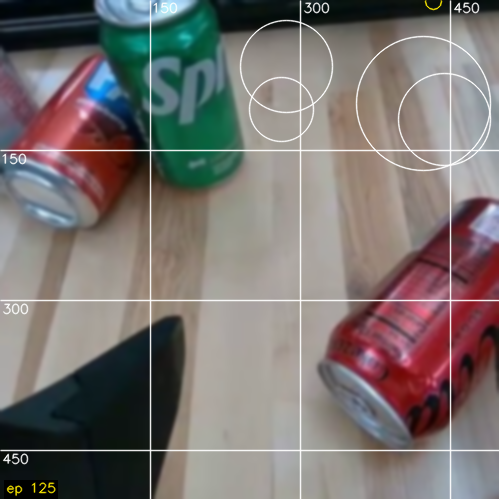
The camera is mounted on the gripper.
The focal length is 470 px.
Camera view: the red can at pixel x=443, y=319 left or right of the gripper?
right
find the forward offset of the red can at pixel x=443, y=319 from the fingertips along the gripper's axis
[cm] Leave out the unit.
8.3
